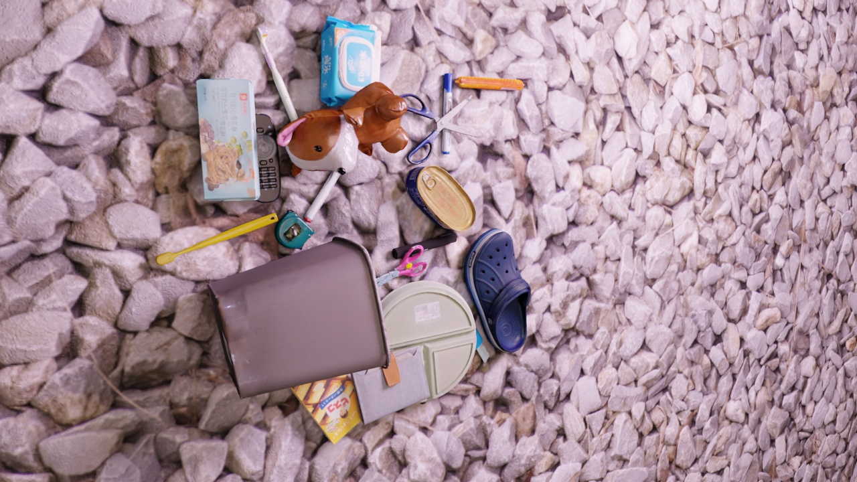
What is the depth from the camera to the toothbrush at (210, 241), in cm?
93.2
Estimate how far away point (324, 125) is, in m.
0.879
